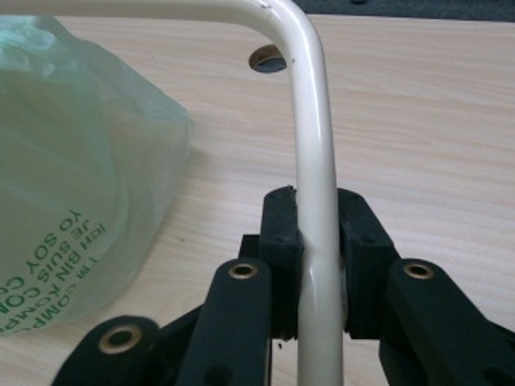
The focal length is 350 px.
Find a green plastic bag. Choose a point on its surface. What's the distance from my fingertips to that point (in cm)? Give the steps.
Where the fingertips would meet: at (308, 213), depth ≈ 11.2 cm
Green plastic bag: at (65, 134), depth ≈ 19.0 cm
Ahead = object depth - fingertip depth = 19.0 - 11.2 = 7.8 cm
Right of the fingertips ≈ -12.7 cm
Down from the fingertips ≈ -3.9 cm
Distance = sqrt(ahead^2 + right^2 + down^2) = sqrt(7.8^2 + (-12.7)^2 + (-3.9)^2) = 15.4 cm
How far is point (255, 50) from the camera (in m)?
0.380
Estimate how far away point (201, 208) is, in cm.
27.4
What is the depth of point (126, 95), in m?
0.224
